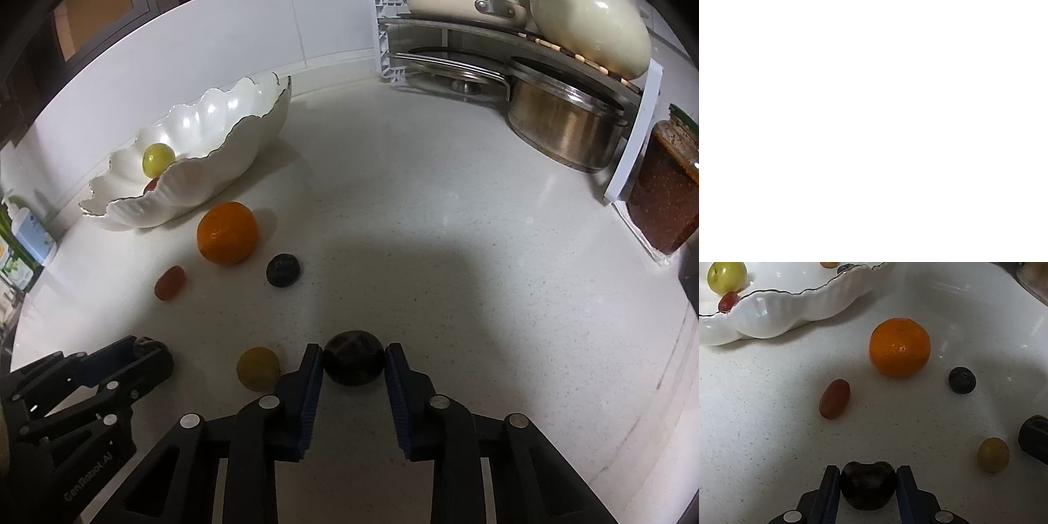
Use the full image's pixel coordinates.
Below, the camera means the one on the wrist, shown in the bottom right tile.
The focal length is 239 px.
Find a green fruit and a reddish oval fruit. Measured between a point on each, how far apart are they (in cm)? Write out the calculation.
Green fruit: at (726, 275), depth: about 19.2 cm
Reddish oval fruit: at (834, 399), depth: about 15.1 cm
Gap across the image: about 19.1 cm
Depth gap = 19.2 - 15.1 = 4.1 cm
Distance = sqrt(gap across the image^2 + depth gap^2) = sqrt(19.1^2 + 4.1^2) = 19.5 cm
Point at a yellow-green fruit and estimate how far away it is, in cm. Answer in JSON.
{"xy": [993, 454], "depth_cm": 13.2}
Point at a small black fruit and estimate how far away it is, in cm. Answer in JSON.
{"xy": [962, 380], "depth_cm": 16.7}
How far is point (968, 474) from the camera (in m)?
0.14
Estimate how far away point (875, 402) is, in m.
0.17
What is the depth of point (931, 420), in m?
0.16
